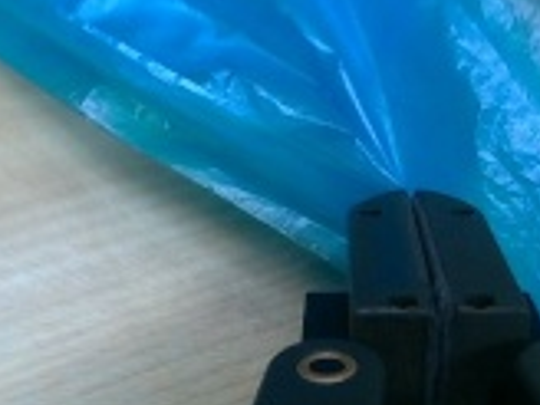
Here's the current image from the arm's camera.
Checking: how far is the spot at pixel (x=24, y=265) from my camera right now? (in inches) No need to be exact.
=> 5 inches
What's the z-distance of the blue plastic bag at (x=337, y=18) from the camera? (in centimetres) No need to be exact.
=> 13 centimetres
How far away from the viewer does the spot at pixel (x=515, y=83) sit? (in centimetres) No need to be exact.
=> 12 centimetres
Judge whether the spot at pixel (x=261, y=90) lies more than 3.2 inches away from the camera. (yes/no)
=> yes
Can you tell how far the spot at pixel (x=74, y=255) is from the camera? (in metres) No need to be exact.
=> 0.12 metres
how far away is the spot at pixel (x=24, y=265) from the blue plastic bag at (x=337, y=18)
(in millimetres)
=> 69 millimetres
